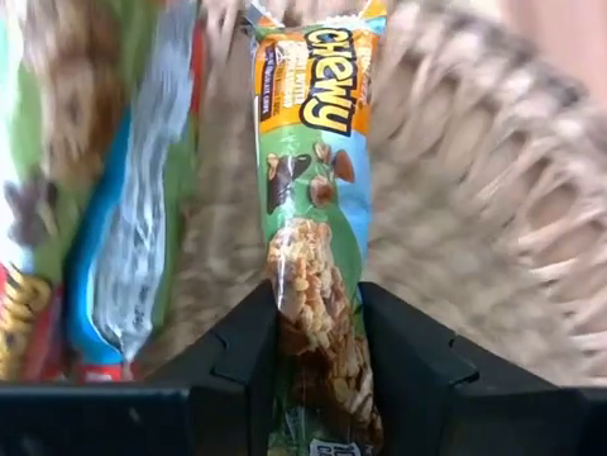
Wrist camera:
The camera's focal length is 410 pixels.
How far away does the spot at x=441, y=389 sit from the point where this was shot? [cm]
6.2
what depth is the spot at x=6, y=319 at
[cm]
9.3
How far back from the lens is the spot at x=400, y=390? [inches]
3.1
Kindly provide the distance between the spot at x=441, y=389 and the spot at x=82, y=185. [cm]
9.3
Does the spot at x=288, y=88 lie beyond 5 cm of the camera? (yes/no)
yes
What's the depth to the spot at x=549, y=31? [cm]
18.1
